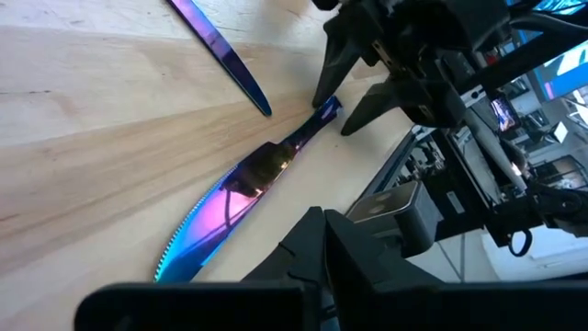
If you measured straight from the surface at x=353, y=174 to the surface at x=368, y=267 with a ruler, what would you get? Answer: Approximately 18.3 centimeters.
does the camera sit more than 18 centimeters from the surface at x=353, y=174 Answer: Yes.
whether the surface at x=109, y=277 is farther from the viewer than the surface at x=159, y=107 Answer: No.
